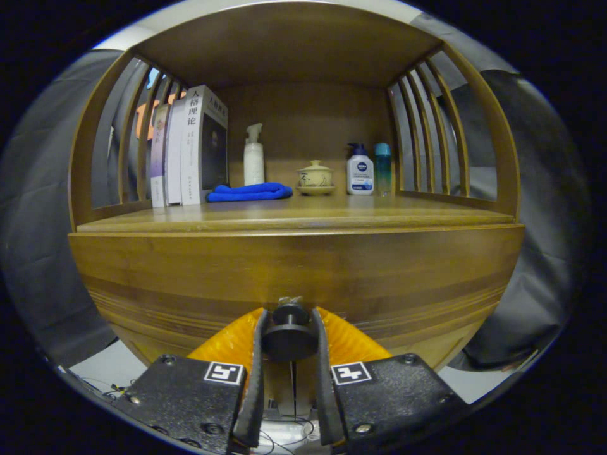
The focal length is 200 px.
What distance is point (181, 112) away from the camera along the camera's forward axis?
0.851 feet

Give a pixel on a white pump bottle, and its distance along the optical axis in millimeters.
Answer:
[254,158], 408 millimeters

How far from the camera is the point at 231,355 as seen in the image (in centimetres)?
7.4

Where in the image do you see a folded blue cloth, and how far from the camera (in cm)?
(249, 191), 32.9 cm

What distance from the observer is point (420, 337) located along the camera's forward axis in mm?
153

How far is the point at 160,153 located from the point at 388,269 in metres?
0.394

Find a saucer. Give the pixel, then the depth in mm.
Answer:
[316, 191], 398 mm

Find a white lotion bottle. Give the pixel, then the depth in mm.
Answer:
(360, 170), 433 mm

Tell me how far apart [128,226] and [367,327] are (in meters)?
0.226

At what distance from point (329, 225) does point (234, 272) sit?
71mm

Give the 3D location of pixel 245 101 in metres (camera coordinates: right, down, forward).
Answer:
(-0.143, -0.374, 0.410)

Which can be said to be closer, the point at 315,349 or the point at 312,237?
the point at 315,349

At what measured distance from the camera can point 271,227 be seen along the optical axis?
0.418 ft

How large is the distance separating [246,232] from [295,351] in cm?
8.8

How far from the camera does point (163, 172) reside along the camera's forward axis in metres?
0.288

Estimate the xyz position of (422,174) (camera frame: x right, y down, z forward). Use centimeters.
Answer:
(24.8, -12.7, 35.6)

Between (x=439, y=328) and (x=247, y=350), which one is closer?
(x=247, y=350)

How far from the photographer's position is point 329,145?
0.452 metres

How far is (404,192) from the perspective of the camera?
1.413 feet

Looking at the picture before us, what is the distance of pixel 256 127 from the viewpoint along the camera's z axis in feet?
1.334

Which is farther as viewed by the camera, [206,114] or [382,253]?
[206,114]

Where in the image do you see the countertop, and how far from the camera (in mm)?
[295, 218], 131 mm
